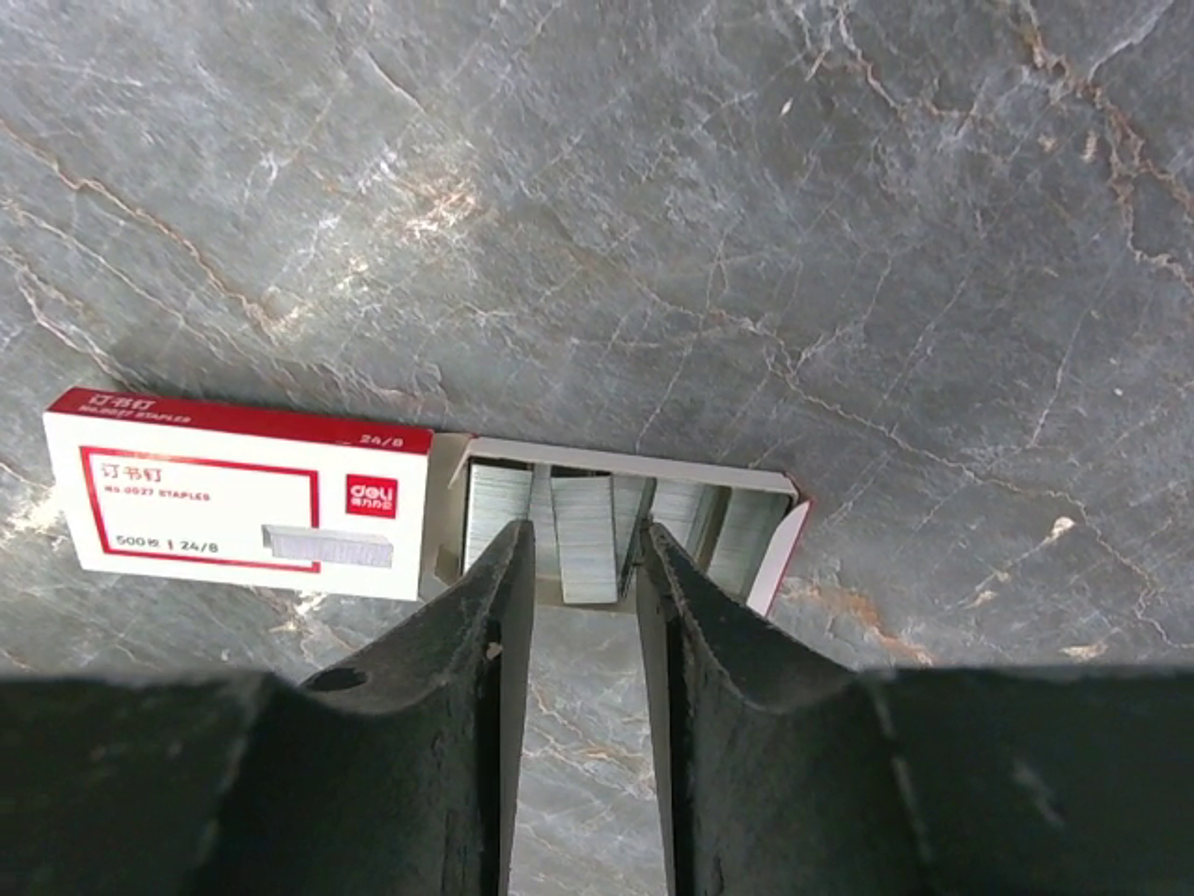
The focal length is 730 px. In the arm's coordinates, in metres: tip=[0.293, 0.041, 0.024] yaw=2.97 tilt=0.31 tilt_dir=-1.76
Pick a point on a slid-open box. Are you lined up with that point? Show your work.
Slid-open box: pixel (176, 486)
Spot straight below the gripper: (582, 511)
Error right in the image ≈ -0.079 m
Error up in the image ≈ 0.014 m
Image right, in the arm's axes = (cos(yaw), sin(yaw)) = (cos(2.97), sin(2.97)) = (-0.985, 0.171)
Image up, in the arm's axes = (-sin(yaw), cos(yaw)) = (-0.171, -0.985)
Move = error right × image right + error up × image up = -0.079 × (-0.985, 0.171) + 0.014 × (-0.171, -0.985) = (0.075, -0.027) m
New position = tip + move = (0.293, 0.041) + (0.075, -0.027) = (0.368, 0.014) m
Distance to move = √(0.075² + (-0.027)²) = 0.080 m
Lined up (within 0.02 m)? 0.080 ≥ 0.02, so no
